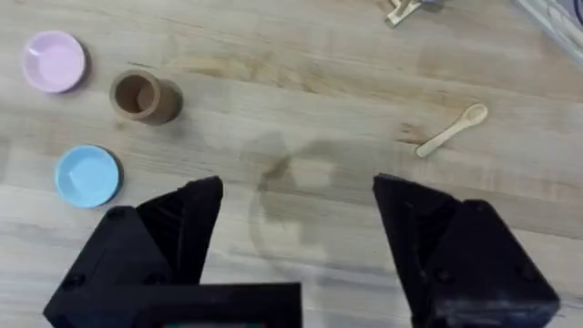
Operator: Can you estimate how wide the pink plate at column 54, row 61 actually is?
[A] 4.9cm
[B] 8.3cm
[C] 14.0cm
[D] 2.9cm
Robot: B
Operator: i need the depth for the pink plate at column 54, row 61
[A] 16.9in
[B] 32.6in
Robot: A
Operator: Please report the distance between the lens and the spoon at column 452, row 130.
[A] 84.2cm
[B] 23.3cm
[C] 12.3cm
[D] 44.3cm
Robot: D
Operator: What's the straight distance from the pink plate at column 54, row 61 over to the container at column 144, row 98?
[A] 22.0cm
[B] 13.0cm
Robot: B
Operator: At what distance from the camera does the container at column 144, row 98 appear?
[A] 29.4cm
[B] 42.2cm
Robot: B
